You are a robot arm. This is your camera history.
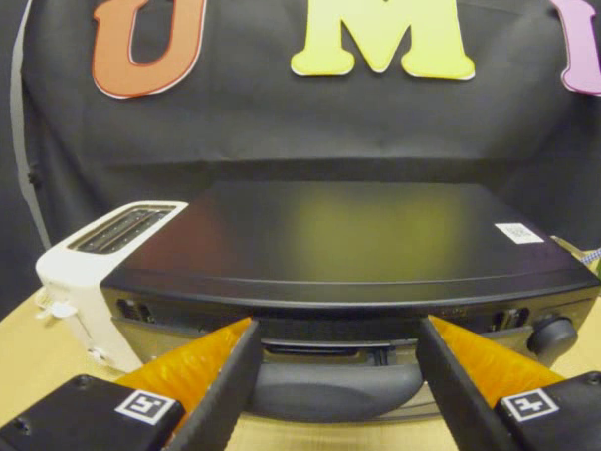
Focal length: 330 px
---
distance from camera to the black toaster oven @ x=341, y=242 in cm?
22.4 cm

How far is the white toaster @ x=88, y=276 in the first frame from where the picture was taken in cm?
23.7 cm

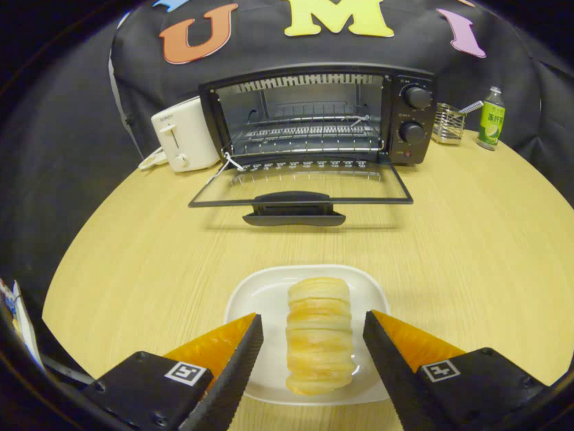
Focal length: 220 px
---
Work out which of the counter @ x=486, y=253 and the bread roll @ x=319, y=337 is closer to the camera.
the bread roll

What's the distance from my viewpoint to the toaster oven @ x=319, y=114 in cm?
45.2 cm

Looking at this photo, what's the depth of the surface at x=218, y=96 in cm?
27.3 cm

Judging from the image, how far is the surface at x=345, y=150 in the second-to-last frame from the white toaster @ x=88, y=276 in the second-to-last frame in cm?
46.0 cm

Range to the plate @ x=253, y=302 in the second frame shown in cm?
18.8 cm

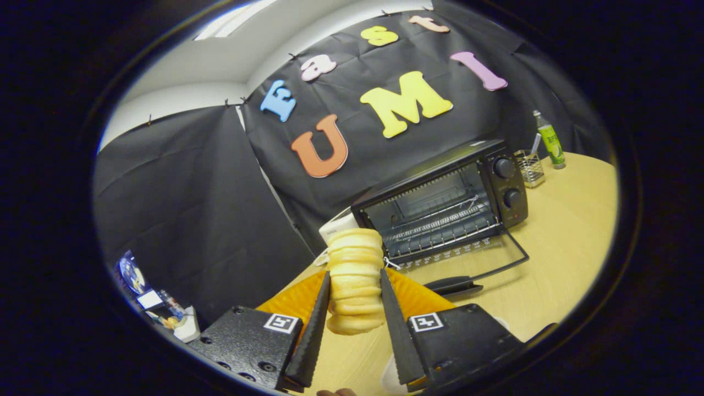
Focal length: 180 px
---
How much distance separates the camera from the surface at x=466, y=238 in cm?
29.8 cm

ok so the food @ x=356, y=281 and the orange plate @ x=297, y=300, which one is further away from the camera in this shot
the food

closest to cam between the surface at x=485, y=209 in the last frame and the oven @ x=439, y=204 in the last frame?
the surface at x=485, y=209 in the last frame

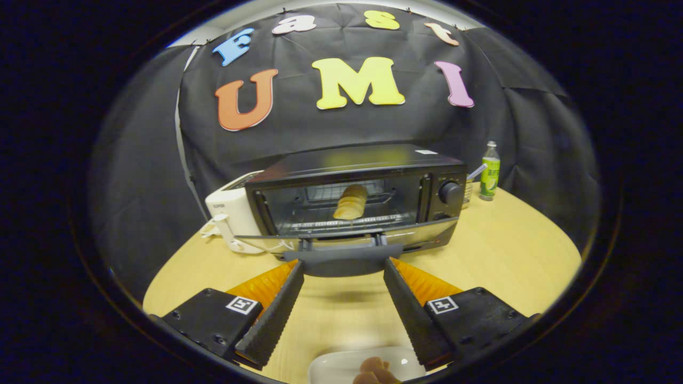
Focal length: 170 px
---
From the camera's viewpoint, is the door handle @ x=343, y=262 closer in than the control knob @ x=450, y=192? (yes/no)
yes

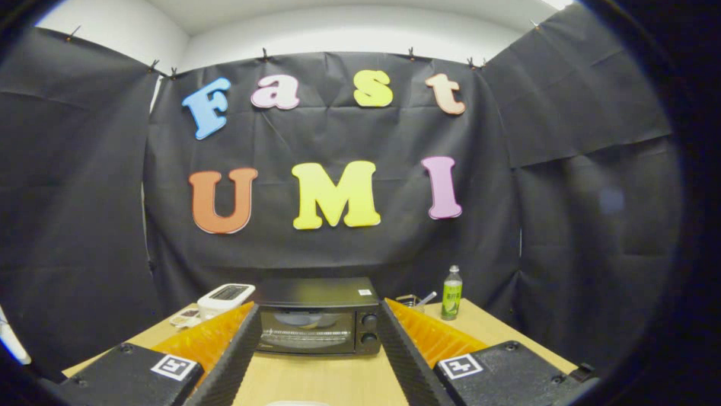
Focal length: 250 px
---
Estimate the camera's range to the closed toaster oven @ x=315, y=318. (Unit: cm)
48.9 cm

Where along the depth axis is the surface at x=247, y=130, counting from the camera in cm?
103.5 cm

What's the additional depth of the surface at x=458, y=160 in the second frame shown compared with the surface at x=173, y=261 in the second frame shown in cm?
8.4 cm

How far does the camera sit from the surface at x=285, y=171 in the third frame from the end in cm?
97.1 cm

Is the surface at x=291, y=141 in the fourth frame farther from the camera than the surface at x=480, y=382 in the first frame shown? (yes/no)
yes

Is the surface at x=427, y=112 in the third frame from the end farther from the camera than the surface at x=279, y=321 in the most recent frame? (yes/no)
yes

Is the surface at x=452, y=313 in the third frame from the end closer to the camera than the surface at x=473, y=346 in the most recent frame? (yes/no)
yes

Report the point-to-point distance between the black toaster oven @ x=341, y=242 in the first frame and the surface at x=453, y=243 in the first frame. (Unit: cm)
7.9 cm

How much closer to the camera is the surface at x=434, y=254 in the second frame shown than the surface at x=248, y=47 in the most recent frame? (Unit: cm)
96.1 cm

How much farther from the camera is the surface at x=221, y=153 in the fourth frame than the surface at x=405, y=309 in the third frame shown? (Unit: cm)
52.0 cm

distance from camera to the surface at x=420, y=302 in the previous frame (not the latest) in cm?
7.4 cm

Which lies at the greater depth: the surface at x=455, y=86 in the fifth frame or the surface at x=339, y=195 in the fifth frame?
the surface at x=455, y=86 in the fifth frame

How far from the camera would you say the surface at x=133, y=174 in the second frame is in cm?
54.4 cm

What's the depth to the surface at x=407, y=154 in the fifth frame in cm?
110.3 cm

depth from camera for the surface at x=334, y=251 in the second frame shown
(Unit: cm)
22.2 cm

